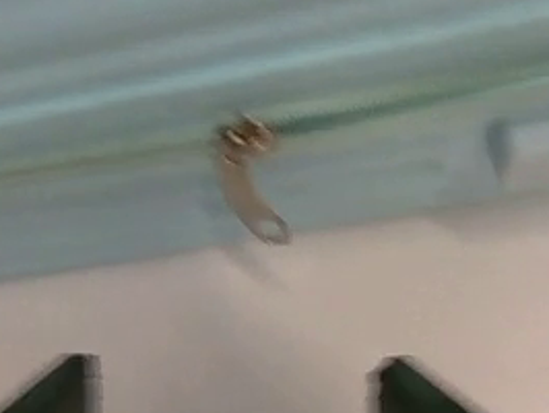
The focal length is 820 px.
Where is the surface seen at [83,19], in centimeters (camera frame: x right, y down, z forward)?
(-3.9, -3.8, 16.8)

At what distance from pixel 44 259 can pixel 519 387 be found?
17.9 cm

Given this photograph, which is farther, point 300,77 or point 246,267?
point 246,267

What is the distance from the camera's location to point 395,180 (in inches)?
10.40

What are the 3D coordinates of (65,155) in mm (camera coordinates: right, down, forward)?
(-53, -13, 204)

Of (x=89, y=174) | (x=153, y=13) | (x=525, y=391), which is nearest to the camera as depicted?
(x=153, y=13)

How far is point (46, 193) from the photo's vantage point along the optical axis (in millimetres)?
228

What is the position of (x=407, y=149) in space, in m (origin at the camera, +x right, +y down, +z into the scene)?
(0.038, -0.016, 0.234)

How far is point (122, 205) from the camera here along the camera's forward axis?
0.825ft

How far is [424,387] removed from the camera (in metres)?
0.125

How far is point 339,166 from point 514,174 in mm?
52

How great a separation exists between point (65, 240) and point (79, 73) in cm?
11.2

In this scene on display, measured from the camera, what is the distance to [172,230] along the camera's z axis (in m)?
0.288

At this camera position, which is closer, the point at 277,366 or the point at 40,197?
the point at 40,197

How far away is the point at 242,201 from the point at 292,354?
91 millimetres

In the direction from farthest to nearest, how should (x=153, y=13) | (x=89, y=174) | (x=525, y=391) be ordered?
(x=525, y=391) > (x=89, y=174) > (x=153, y=13)

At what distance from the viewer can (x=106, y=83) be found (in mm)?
185

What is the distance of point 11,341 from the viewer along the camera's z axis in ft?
1.054

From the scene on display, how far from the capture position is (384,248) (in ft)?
1.023

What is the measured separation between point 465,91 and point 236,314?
0.144 meters

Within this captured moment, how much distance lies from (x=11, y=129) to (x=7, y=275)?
145mm

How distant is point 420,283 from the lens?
30.5cm

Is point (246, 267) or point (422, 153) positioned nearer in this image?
point (422, 153)
